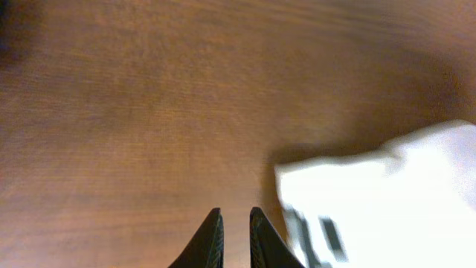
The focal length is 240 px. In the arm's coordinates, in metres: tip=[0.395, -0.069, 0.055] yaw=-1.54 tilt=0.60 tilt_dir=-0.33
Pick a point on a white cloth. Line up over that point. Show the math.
White cloth: at (394, 193)
Spot straight below the gripper: (213, 195)
Offset right in the image ≈ 0.147 m
Offset up in the image ≈ -0.003 m
Image right, in the arm's axes = (cos(yaw), sin(yaw)) = (cos(-1.54), sin(-1.54)) = (0.031, -1.000)
Image up, in the arm's axes = (-sin(yaw), cos(yaw)) = (1.000, 0.031)
Move = offset right × image right + offset up × image up = 0.147 × (0.031, -1.000) + (-0.003) × (1.000, 0.031) = (0.002, -0.147) m
New position = tip + move = (0.395, -0.069) + (0.002, -0.147) = (0.397, -0.216) m
Length of the move = √(0.002² + (-0.147)²) = 0.147 m
Already lined up (within 0.02 m)? 0.147 ≥ 0.02, so no
